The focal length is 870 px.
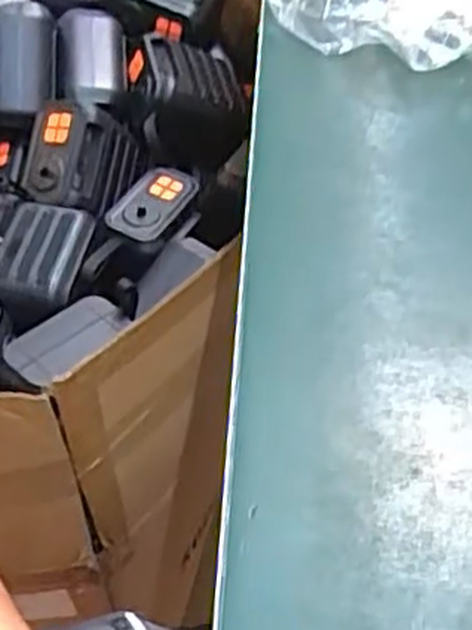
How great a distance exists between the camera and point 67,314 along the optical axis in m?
0.57

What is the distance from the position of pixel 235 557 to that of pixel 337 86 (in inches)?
11.91

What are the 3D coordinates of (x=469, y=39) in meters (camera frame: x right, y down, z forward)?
(0.136, -0.158, 0.513)

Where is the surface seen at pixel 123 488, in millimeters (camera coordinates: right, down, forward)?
(-82, 127, 633)

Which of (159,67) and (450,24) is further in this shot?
(159,67)

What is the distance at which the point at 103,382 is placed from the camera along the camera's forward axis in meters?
0.55

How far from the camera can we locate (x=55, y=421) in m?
0.54

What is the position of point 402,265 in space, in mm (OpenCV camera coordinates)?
(85, -25, 441)

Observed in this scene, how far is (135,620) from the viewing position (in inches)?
20.11

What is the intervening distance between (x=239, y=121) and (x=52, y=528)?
0.34 m

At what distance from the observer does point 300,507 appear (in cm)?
35.8

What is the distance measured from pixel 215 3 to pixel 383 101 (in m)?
0.28

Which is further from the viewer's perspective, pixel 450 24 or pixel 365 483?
pixel 450 24

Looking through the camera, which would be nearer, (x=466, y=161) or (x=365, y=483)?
(x=365, y=483)

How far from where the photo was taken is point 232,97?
2.356ft

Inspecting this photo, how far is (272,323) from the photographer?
426mm

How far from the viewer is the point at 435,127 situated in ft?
1.67

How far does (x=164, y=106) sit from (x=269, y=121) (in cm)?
18.7

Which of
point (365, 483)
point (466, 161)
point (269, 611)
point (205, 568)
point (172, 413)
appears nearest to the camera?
point (269, 611)

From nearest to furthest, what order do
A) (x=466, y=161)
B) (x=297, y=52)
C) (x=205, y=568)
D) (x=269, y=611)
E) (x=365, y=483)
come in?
(x=269, y=611) < (x=365, y=483) < (x=466, y=161) < (x=297, y=52) < (x=205, y=568)

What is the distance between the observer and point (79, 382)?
0.54 m

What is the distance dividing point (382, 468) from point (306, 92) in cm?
25.7

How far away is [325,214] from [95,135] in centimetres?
26.2
